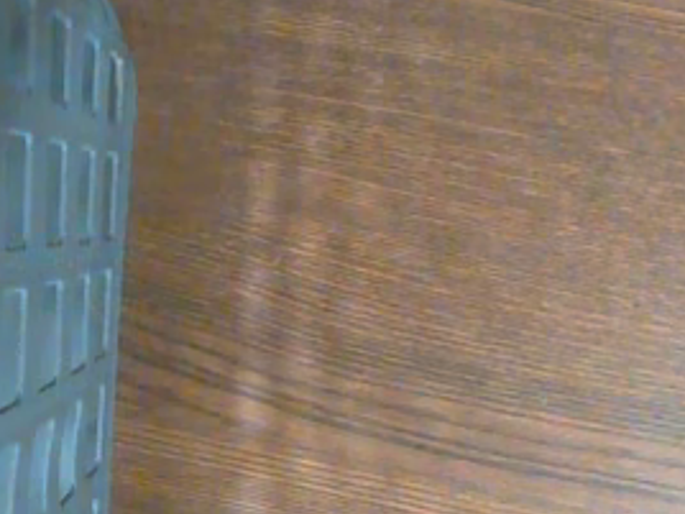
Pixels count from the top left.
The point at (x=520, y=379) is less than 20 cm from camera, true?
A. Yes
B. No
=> B
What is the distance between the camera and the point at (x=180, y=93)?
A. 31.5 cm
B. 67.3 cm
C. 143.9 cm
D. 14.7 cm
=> A
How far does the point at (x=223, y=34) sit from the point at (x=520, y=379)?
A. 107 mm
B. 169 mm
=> B
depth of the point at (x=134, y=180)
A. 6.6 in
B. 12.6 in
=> B
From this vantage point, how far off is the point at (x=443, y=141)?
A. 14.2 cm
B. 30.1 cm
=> B
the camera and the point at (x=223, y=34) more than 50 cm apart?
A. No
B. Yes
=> A
